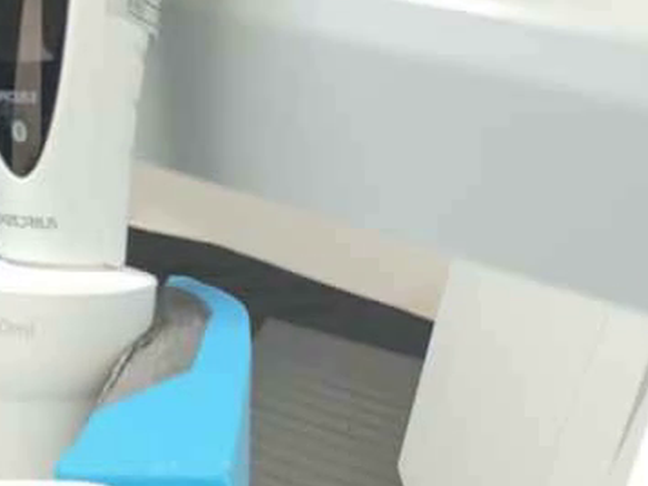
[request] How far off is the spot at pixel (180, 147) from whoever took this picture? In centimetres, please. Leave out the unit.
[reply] 18.3
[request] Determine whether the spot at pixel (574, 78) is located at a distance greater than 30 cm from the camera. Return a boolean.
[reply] False
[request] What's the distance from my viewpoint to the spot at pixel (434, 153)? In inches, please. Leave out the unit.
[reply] 6.4
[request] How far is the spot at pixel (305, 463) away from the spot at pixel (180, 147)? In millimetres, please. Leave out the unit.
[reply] 442
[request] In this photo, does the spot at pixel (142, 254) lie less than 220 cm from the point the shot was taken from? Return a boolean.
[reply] True
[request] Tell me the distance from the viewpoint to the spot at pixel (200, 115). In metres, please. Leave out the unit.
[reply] 0.179
